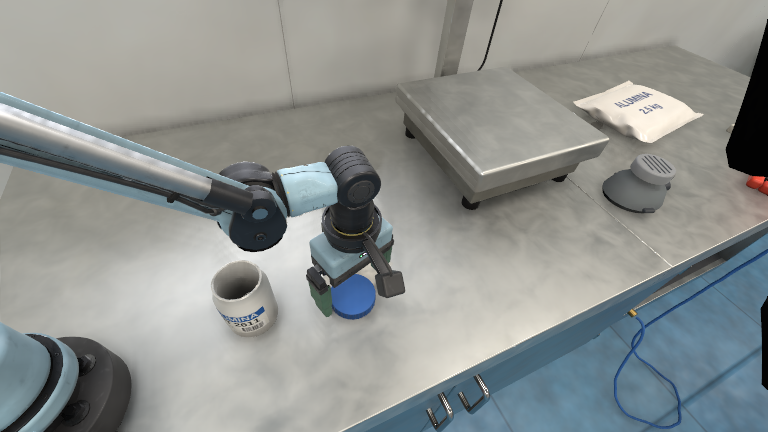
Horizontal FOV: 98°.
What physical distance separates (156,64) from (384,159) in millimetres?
520

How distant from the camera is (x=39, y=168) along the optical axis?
0.194m

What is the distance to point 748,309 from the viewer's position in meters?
1.428

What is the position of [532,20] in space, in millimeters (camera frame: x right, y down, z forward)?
(454, -598, 1025)

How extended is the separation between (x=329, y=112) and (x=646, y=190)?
0.745 m

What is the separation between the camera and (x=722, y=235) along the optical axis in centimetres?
68.0

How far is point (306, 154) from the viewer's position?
0.769 metres

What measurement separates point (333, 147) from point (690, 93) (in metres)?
1.202

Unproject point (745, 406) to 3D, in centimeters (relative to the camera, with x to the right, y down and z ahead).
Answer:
(125.7, 66.2, 116.5)

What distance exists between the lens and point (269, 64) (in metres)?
0.799

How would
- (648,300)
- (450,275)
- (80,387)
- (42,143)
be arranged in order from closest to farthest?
(42,143), (80,387), (450,275), (648,300)

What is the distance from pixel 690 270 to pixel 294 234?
63.61 inches

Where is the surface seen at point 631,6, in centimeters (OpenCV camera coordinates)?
(85.4, -72.3, 115.6)

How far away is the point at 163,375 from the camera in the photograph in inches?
17.42

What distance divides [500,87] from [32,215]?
970 millimetres

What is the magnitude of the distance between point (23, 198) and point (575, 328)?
1131 millimetres

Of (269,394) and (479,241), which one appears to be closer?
(269,394)

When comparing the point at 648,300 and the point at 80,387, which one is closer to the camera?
the point at 80,387

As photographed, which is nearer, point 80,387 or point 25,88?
point 80,387

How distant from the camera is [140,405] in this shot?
41.8 centimetres

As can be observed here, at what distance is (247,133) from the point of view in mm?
809

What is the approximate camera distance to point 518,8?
975 mm

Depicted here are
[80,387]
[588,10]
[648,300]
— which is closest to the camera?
[80,387]
